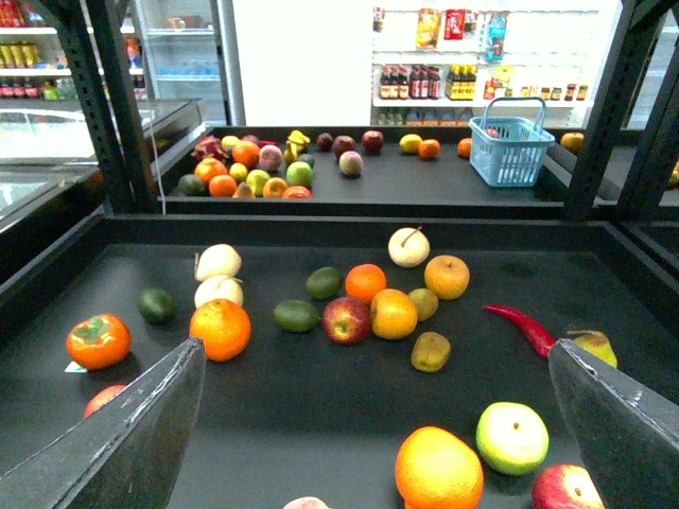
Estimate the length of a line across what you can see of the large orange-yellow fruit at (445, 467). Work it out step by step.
True size ≈ 9.3 cm
Endpoints: (395, 467), (482, 467)
Size in pixels = 482 − 395 = 87 px
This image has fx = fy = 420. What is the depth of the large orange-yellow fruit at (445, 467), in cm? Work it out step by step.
Depth = focal length × true size ÷ size in pixels = 420 × 9.3 ÷ 87 = 44.9 cm
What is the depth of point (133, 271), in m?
0.907
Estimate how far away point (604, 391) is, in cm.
8.1
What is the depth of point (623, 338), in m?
0.725
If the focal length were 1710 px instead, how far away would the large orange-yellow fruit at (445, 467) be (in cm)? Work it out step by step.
Depth = focal length × true size ÷ size in pixels = 1710 × 9.3 ÷ 87 = 182.8 cm
